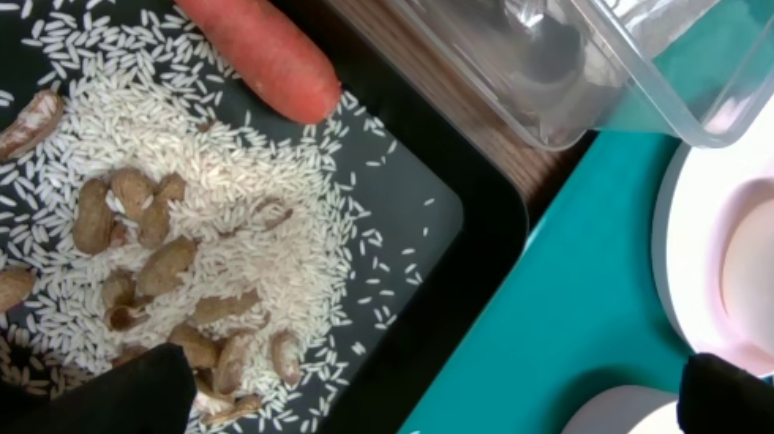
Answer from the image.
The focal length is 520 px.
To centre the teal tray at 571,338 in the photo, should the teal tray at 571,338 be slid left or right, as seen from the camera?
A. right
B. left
B
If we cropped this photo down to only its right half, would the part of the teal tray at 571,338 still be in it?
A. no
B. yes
B
